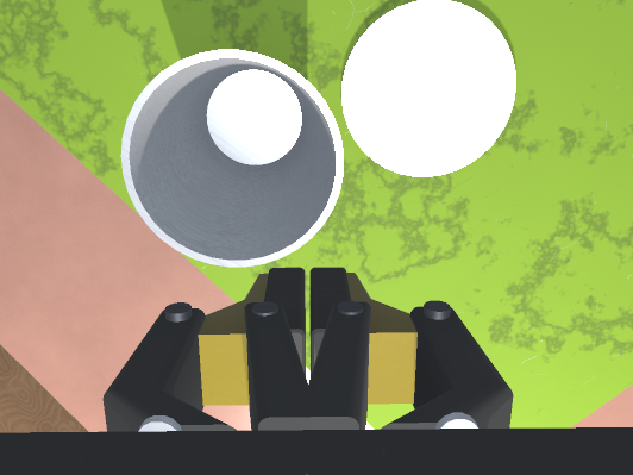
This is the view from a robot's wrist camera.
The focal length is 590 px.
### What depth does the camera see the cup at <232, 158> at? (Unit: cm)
32.9 centimeters

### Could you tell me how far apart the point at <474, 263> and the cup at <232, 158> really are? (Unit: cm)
15.8 centimeters

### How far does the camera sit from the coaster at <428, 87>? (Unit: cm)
31.8 centimeters

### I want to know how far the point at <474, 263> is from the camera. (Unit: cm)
36.0 centimeters

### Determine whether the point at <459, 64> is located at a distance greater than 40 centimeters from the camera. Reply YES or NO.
NO

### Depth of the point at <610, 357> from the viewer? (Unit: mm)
386 millimeters

